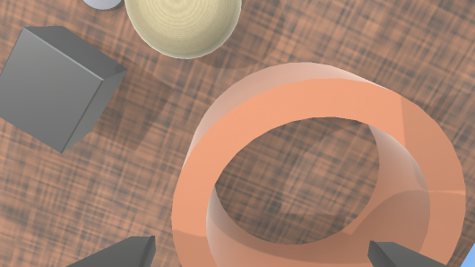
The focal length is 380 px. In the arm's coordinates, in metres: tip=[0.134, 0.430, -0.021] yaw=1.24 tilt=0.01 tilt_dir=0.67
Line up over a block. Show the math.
Block: pixel (55, 86)
Spot straight below the gripper: (253, 177)
Offset right in the picture ≈ -0.072 m
Offset up in the picture ≈ 0.045 m
Picture right, in the arm's axes = (cos(yaw), sin(yaw)) = (cos(1.24), sin(1.24)) = (0.325, 0.946)
Picture up, in the arm's axes = (-sin(yaw), cos(yaw)) = (-0.946, 0.325)
Move = offset right · picture right + offset up · picture up = -0.072 · (0.325, 0.946) + 0.045 · (-0.946, 0.325) = (-0.066, -0.053) m
New position = tip + move = (0.134, 0.430) + (-0.066, -0.053) = (0.068, 0.377) m
Distance to move = √((-0.066)² + (-0.053)²) = 0.085 m
Lined up before the move (within 0.02 m)? 0.085 ≥ 0.02, so no
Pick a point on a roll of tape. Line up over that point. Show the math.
Roll of tape: pixel (395, 207)
Spot straight below the gripper: (253, 177)
Offset right in the picture ≈ 0.057 m
Offset up in the picture ≈ -0.002 m
Picture right, in the arm's axes = (cos(yaw), sin(yaw)) = (cos(1.24), sin(1.24)) = (0.325, 0.946)
Picture up, in the arm's axes = (-sin(yaw), cos(yaw)) = (-0.946, 0.325)
Move = offset right · picture right + offset up · picture up = 0.057 · (0.325, 0.946) + (-0.002) · (-0.946, 0.325) = (0.020, 0.053) m
New position = tip + move = (0.134, 0.430) + (0.020, 0.053) = (0.154, 0.483) m
Distance to move = √(0.020² + 0.053²) = 0.057 m
Lined up before the move (within 0.02 m)? 0.057 ≥ 0.02, so no
